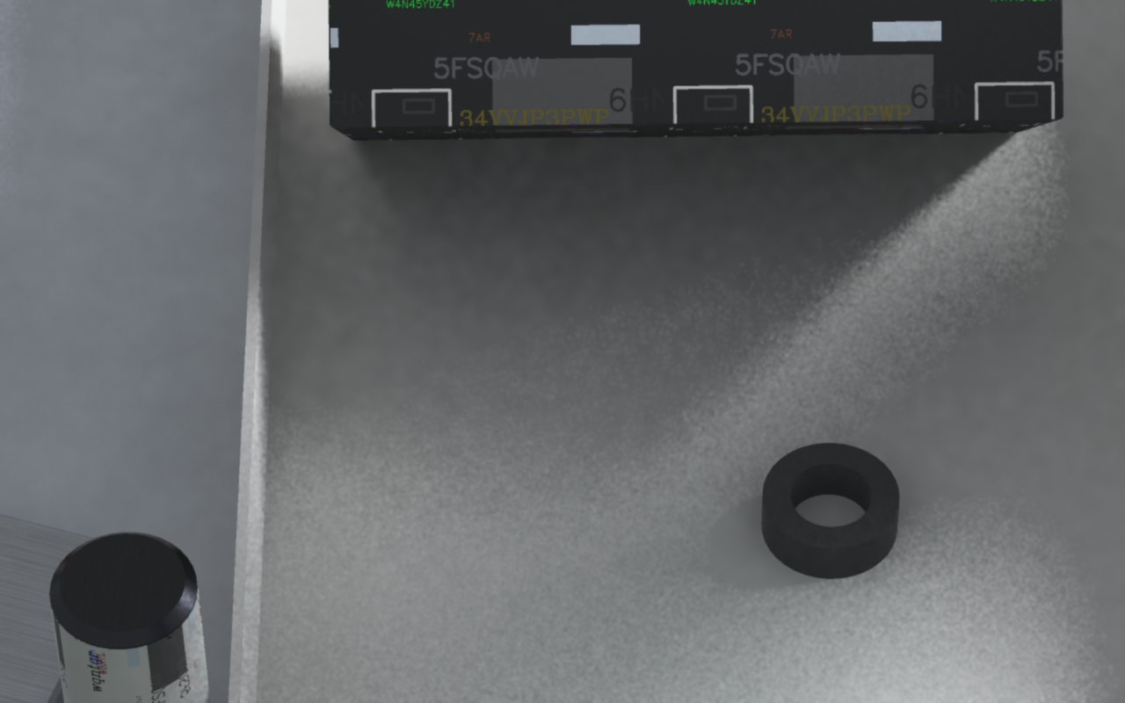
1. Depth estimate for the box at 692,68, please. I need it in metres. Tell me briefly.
About 1.86 meters.
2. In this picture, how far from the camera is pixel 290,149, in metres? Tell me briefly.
Estimated at 2.04 meters.
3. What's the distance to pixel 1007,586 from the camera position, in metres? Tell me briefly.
1.88 meters, roughly.
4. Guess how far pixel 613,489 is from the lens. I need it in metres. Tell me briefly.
Depth: 1.92 meters.
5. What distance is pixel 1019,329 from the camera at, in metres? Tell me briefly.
Estimated at 1.97 meters.
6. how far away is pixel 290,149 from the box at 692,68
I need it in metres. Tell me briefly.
0.25 meters or so.
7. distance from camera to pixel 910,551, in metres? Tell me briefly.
Looks like 1.89 meters.
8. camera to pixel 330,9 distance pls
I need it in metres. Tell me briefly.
1.86 meters.
